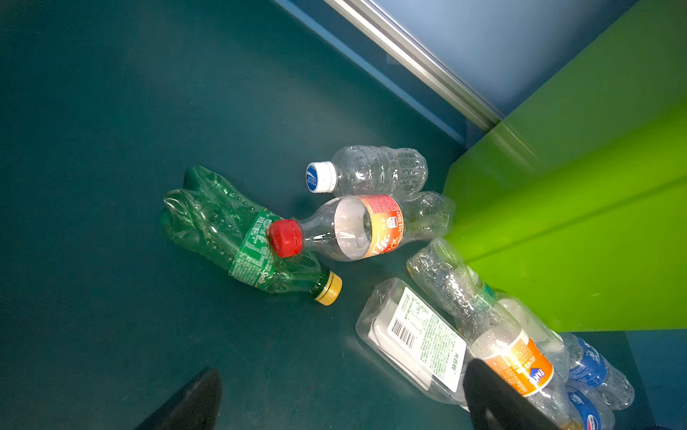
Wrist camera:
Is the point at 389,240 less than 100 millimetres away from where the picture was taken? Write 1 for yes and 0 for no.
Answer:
0
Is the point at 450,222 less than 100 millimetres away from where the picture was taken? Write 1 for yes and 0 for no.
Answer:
0
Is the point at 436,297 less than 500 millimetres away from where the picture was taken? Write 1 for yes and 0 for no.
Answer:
1
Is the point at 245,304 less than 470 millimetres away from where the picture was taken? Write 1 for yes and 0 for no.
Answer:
1
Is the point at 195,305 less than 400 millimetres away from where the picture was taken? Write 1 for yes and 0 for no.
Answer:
1
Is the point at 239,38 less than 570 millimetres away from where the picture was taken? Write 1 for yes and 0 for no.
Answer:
1
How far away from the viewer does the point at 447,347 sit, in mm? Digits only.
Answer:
239
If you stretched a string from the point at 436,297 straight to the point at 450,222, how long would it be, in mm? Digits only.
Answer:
85
